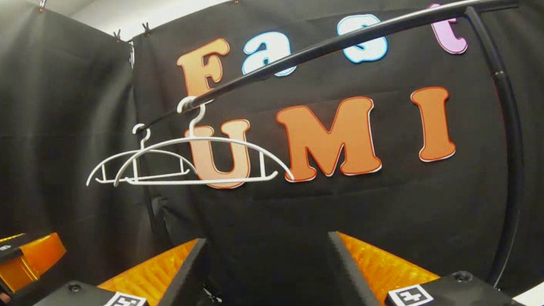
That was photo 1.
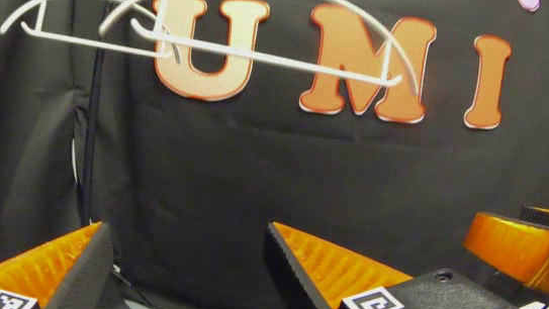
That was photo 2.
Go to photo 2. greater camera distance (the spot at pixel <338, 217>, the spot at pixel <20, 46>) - the spot at pixel <338, 217>
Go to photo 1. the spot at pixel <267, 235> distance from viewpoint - 40.5 inches
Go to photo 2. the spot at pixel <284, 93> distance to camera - 32.8 inches
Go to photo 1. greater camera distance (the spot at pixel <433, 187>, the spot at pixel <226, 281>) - the spot at pixel <226, 281>
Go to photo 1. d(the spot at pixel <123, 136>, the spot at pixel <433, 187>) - 54.8 inches
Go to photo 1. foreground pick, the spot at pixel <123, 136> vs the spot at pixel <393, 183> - the spot at pixel <393, 183>
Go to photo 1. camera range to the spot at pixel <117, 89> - 41.3 inches
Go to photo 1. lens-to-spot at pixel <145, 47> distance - 44.7 inches
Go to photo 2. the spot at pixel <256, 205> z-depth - 36.8 inches
